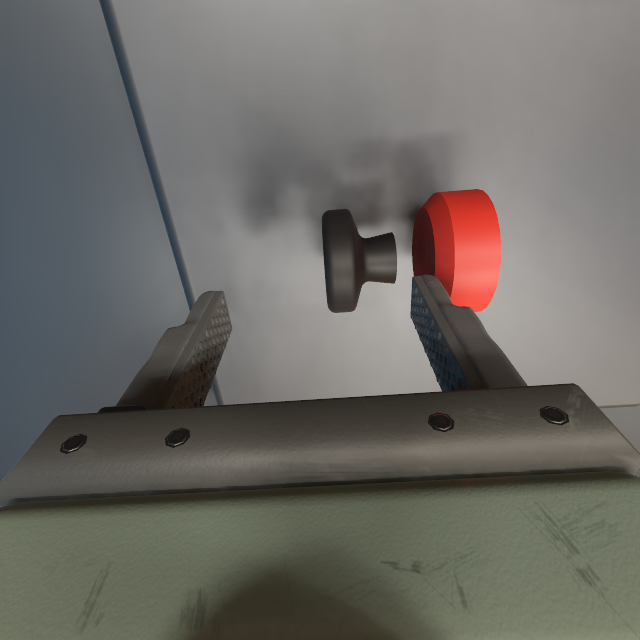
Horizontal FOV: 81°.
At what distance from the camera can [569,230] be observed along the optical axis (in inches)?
8.10

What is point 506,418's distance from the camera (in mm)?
69

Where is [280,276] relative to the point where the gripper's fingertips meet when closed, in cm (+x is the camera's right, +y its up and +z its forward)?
(-2.3, 1.8, 5.6)

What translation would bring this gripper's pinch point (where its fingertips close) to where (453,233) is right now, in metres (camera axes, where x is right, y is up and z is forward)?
(0.053, 0.027, -0.017)

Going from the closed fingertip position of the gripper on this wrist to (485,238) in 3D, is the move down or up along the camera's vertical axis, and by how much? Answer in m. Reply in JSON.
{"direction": "up", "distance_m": 0.025}

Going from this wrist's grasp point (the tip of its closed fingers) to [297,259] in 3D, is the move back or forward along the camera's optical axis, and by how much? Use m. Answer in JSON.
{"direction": "forward", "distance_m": 0.051}

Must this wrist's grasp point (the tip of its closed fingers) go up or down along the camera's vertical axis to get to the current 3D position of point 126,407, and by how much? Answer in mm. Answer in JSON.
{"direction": "down", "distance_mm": 30}

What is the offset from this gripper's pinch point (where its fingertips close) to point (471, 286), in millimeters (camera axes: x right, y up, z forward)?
(63, 6, -12)

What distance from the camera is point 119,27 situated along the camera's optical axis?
16.0 centimetres

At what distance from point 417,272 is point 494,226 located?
1.83 inches

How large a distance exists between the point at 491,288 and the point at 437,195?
0.046 m

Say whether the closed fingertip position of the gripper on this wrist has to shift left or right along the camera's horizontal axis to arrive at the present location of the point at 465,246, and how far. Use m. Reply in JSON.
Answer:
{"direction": "right", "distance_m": 0.058}

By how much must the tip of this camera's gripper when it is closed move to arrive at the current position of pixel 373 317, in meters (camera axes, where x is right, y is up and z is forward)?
(0.034, -0.006, 0.070)

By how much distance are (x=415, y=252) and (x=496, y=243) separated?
0.155 feet

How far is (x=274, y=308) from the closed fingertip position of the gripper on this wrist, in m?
0.073

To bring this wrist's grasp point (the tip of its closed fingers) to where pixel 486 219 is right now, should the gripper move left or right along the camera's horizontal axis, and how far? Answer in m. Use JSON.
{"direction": "right", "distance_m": 0.067}

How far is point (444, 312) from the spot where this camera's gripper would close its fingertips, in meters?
0.057

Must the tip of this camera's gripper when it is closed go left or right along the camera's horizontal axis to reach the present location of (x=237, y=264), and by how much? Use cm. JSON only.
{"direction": "left", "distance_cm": 4.8}

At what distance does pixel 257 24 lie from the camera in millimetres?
160

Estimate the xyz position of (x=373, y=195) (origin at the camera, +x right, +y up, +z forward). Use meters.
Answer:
(0.028, 0.066, 0.196)
